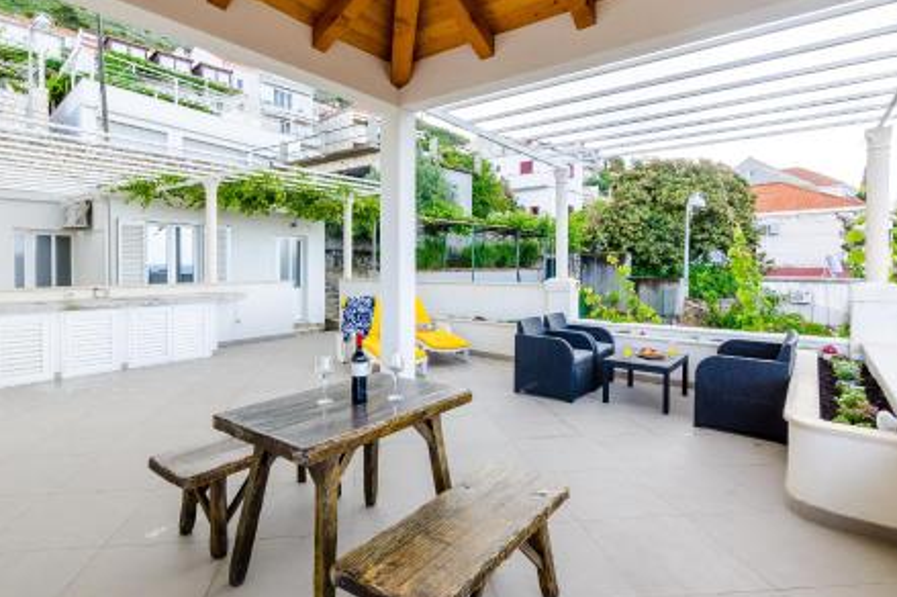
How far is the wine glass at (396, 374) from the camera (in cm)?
274.4
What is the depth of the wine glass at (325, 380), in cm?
254.9
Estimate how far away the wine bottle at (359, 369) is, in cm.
242.2
